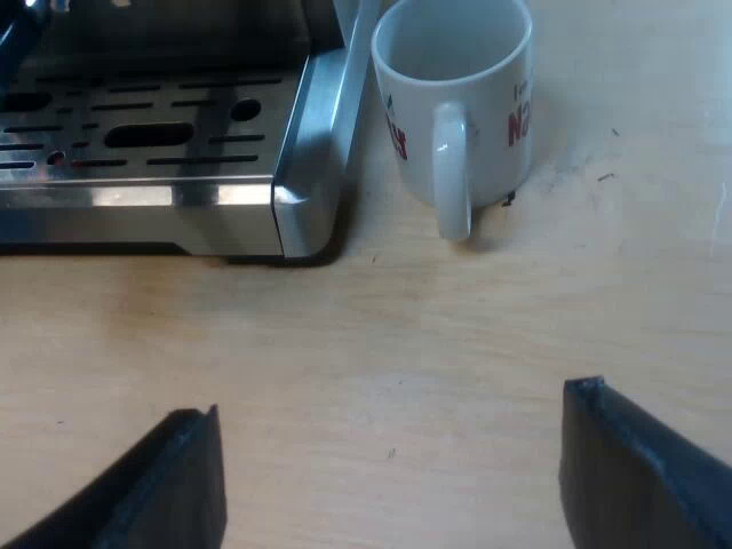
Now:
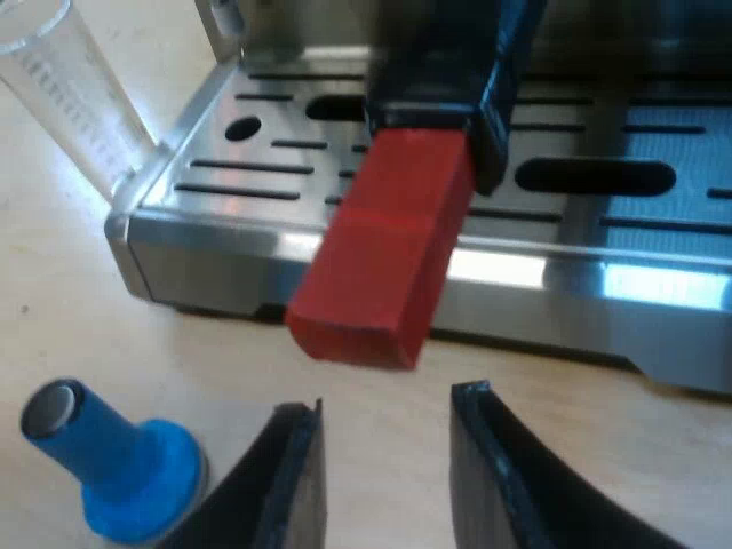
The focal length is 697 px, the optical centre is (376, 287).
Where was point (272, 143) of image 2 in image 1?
out of view
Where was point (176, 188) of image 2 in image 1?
out of view
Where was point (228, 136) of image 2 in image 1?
out of view
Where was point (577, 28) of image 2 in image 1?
[149, 38]
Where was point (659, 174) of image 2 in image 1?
[188, 130]
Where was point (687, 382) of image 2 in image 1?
[211, 253]
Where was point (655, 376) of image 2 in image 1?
[194, 252]
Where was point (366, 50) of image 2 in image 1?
hidden
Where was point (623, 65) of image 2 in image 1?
[180, 62]
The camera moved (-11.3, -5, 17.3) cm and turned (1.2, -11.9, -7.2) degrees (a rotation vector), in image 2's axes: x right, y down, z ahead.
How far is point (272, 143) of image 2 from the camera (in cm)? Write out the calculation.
In image 1: out of view, so can't triangulate
Depth ≈ 32.6 cm
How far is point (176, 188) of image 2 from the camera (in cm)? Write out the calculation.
In image 1: out of view, so can't triangulate
Depth ≈ 32.5 cm
